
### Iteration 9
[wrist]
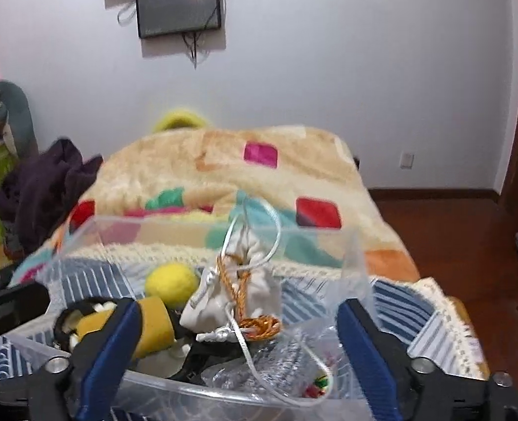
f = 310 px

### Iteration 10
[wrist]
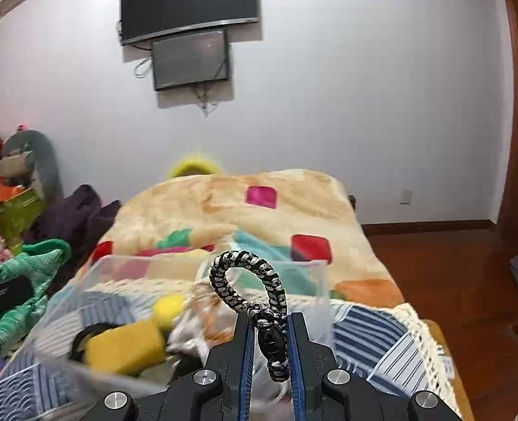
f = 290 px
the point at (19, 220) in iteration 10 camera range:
1.2 m
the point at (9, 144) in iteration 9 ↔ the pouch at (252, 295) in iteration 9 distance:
1.7 m
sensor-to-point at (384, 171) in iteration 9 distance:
1.7 m
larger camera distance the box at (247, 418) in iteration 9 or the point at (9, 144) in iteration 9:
the point at (9, 144) in iteration 9
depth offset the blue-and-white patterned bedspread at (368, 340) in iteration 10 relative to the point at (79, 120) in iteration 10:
-1.2 m
